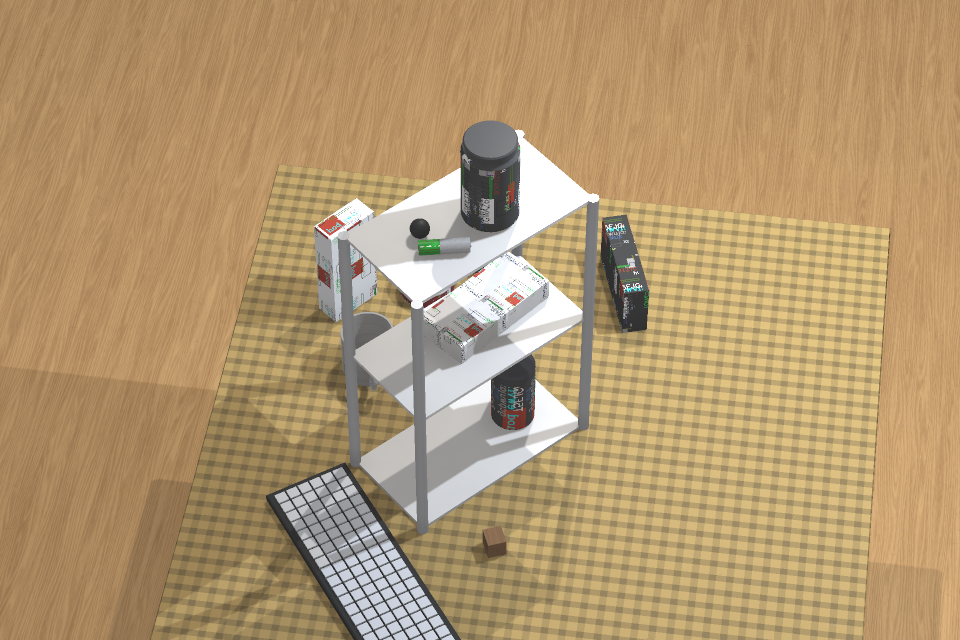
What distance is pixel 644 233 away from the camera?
14.675 ft

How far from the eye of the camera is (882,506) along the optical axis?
16.504 ft

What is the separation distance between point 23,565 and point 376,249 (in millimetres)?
1447

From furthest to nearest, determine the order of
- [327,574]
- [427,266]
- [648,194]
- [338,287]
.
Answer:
[648,194] → [338,287] → [327,574] → [427,266]

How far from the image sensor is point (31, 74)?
18.930ft

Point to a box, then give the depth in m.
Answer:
(330, 260), 4.245 m

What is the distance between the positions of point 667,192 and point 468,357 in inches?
65.22

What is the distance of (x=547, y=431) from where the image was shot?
4.197 metres

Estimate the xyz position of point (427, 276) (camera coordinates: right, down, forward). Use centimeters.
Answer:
(-7.0, -5.8, 374.2)

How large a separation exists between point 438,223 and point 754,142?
1945mm

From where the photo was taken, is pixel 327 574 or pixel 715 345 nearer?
pixel 327 574

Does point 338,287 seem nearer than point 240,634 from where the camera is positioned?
No

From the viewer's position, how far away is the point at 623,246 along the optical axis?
14.200ft

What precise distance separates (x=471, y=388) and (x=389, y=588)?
0.316 meters

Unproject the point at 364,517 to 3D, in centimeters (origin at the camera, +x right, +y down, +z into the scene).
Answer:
(-16.8, 28.8, 407.6)

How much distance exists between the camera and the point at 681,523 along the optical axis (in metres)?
4.090

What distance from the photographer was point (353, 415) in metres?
4.068

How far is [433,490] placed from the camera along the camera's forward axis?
4.123m
